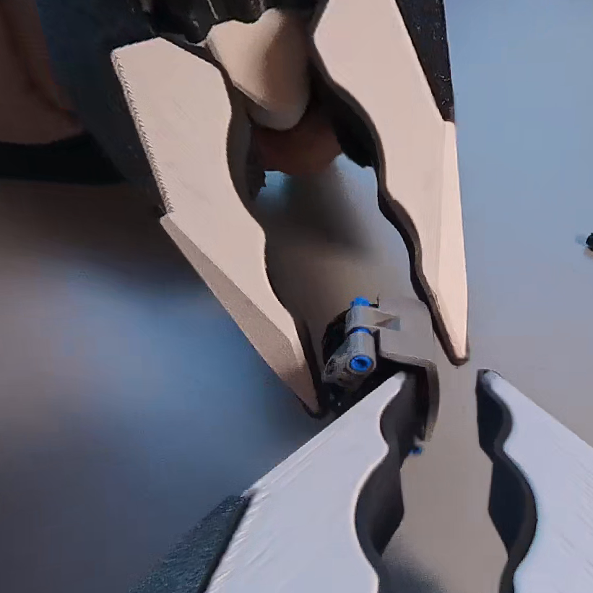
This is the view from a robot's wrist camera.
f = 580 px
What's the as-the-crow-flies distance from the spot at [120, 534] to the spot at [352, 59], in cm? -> I get 15.6 cm.
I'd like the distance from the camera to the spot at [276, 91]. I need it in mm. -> I'd estimate 203 mm.
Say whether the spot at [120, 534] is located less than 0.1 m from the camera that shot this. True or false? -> false
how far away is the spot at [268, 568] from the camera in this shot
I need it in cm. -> Roughly 7.9 cm from the viewpoint.
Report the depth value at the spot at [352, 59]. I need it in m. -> It's roughly 0.173 m from the lens.
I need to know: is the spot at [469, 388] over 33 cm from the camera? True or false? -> false
